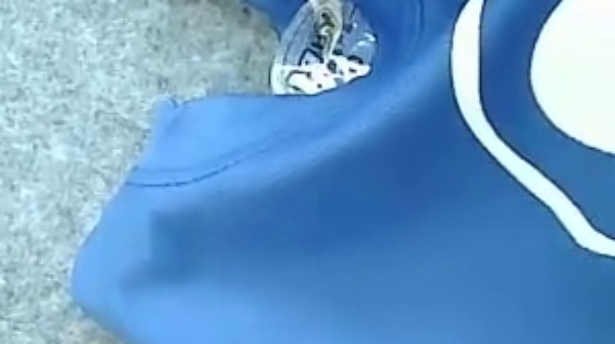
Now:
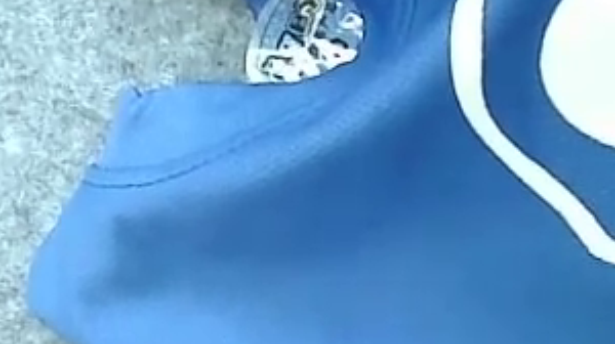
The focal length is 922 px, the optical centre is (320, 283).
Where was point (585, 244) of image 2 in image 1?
[572, 235]
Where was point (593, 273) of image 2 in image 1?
[580, 261]
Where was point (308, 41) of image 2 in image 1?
[327, 58]
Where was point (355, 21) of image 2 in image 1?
[369, 40]
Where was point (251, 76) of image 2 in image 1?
[275, 89]
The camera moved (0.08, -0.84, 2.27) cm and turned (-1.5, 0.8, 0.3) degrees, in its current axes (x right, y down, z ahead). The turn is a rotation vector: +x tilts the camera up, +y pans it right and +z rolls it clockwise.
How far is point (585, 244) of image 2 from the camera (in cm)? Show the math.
Same point in image 1: (572, 235)
Lens distortion: small
With the camera's turn undone = (572, 235) rotated by (1.5, -0.8, -0.3) degrees = (558, 210)
Disparity in y = 210 - 244 = -34 px
Pixels from centre = 210 - 283 = -73 px
Depth = (focal length · move down - pixels from centre · move ahead) / disparity = (922 · (-0.84) - (-73) · 2.27) / (-34) = (-774.48 - (-165.71)) / (-34) = -608.77 / (-34) = 17.9 cm
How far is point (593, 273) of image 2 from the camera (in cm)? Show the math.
Same point in image 1: (580, 261)
Lens distortion: small
With the camera's turn undone = (580, 261) rotated by (1.5, -0.8, -0.3) degrees = (566, 236)
Disparity in y = 236 - 273 = -37 px
Pixels from centre = 236 - 283 = -47 px
Depth = (focal length · move down - pixels from centre · move ahead) / disparity = (922 · (-0.84) - (-47) · 2.27) / (-37) = (-774.48 - (-106.69)) / (-37) = -667.79 / (-37) = 18.0 cm
